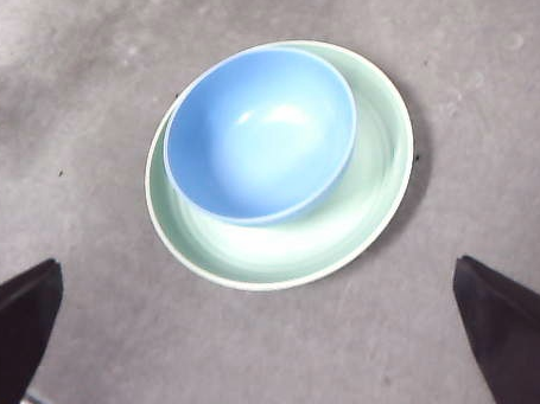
How far should I advance the hand so its fingertips are level with the blue bowl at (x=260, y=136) in cm? Answer: 29.3 centimetres or so.
How far is the green plate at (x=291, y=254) laterally from where the fingertips are in cm? Answer: It comes to 2.3 centimetres to the right.
hand lined up w/ the blue bowl to within 4 centimetres? (Y/N) Answer: N
how far forward must the claw go to be level with the green plate
Report lengths in cm. Answer: That'd be 21.3 centimetres.
